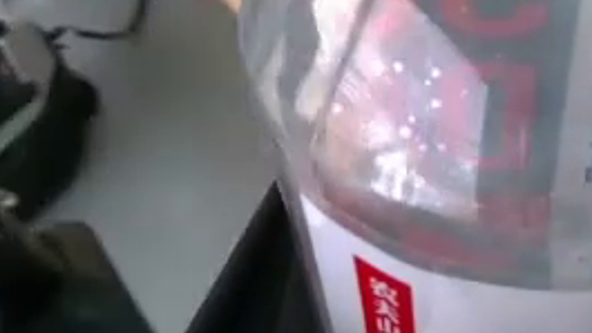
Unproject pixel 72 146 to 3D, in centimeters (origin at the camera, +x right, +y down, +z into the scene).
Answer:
(-60.5, -5.3, 219.9)

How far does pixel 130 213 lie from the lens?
6.731ft

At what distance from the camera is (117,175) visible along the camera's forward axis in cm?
217.1

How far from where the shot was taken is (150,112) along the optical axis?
88.48 inches

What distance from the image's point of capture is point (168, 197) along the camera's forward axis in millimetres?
2018

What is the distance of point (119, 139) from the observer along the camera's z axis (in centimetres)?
225.6

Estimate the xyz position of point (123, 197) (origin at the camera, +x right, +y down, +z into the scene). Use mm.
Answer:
(-450, 88, 2100)

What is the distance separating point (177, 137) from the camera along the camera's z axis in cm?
212.7

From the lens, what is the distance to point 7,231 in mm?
652

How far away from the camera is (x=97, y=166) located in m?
2.248

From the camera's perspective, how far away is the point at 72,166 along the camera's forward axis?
7.332ft

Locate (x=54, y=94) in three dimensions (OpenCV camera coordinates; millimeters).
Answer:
(-624, -187, 2112)

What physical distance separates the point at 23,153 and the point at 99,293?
1496mm
